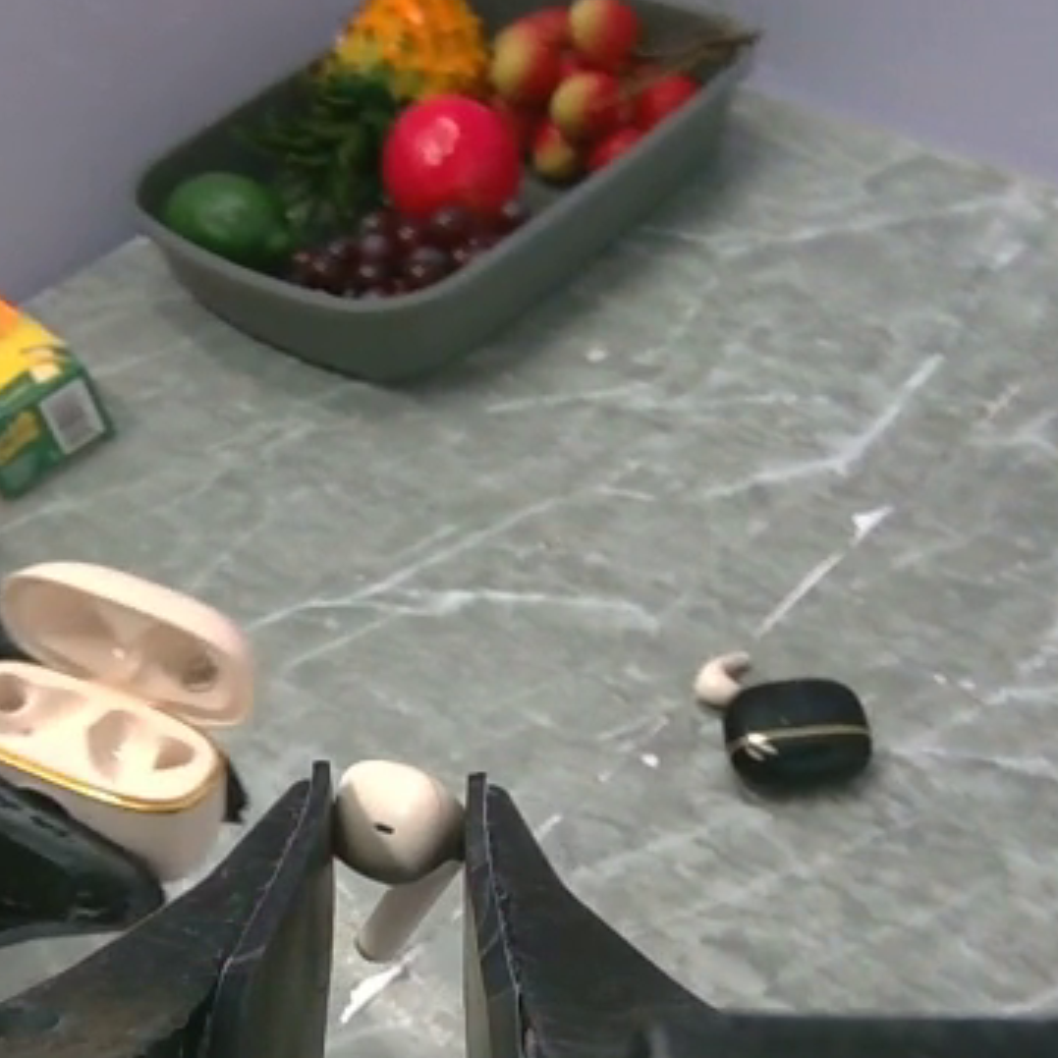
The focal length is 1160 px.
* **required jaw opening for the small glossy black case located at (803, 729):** 5.3 cm
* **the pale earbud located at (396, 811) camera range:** 14.6 cm
